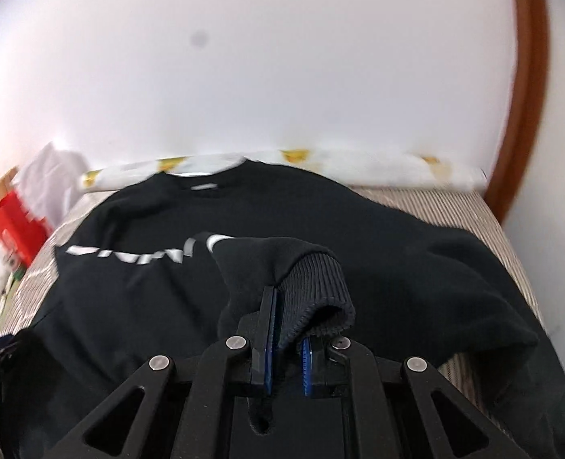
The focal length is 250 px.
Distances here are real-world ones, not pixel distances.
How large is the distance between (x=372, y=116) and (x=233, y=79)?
238 mm

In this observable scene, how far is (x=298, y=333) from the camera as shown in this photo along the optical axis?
84mm

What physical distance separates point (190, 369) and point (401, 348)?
0.172 meters

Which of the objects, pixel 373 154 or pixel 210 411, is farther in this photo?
pixel 373 154

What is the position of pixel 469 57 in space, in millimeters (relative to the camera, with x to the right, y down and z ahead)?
(304, -287, 254)

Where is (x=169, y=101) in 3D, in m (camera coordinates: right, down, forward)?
(-0.209, -0.235, 0.389)

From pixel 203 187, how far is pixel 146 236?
0.406 ft

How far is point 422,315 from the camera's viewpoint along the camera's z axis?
19.2 centimetres

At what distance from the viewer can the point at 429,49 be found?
269mm

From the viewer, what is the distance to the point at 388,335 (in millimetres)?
184

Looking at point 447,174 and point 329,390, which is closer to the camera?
point 329,390

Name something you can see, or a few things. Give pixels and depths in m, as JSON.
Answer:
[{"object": "rolled white cloth", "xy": [323, 161], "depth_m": 0.410}]

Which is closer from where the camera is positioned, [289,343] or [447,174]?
[289,343]

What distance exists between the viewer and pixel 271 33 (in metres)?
0.298

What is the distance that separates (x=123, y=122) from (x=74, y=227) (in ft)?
0.800

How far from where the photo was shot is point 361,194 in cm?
39.2

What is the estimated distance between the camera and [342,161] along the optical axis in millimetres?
408

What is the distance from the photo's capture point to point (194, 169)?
434 millimetres
